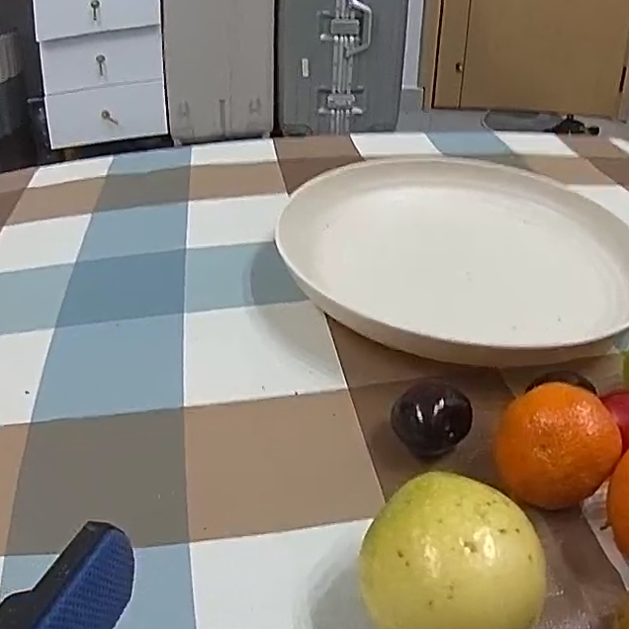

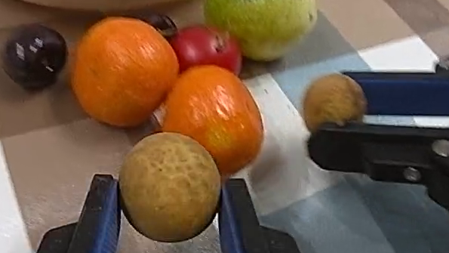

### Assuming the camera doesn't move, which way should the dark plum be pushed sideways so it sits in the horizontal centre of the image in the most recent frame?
right

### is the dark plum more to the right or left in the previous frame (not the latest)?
right

